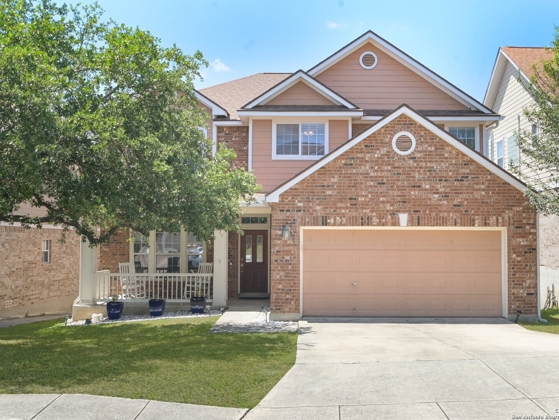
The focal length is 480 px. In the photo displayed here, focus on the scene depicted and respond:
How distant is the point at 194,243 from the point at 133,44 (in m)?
7.17

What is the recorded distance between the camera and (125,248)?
1563cm

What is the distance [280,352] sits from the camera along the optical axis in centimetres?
879

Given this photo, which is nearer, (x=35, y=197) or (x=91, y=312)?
(x=35, y=197)

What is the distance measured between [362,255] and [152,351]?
5953 mm

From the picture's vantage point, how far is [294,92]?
51.4 ft

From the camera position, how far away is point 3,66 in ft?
26.1

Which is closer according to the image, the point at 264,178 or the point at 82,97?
the point at 82,97

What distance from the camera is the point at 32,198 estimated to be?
10771 millimetres

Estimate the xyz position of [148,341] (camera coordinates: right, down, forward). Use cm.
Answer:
(-273, 273, 998)

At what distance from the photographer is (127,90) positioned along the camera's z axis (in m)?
10.7

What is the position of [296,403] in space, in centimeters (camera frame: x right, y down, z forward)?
(22, 249, 616)

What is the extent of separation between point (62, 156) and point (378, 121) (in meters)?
7.30

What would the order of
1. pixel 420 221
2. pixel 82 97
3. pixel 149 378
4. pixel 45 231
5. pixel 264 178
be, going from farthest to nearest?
pixel 45 231 → pixel 264 178 → pixel 420 221 → pixel 82 97 → pixel 149 378

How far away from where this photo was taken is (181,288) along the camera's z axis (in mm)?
13737

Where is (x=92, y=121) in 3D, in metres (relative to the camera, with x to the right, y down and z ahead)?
(-3.50, -1.66, 8.99)

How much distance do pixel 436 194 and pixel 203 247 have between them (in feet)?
24.6

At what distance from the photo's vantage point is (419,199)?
12018 millimetres

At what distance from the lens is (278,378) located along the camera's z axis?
7.15 metres

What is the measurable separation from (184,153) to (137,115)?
4.42 feet

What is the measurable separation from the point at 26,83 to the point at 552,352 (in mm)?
10158

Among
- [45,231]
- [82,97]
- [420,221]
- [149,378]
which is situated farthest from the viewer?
[45,231]

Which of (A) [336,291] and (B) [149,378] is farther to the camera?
(A) [336,291]
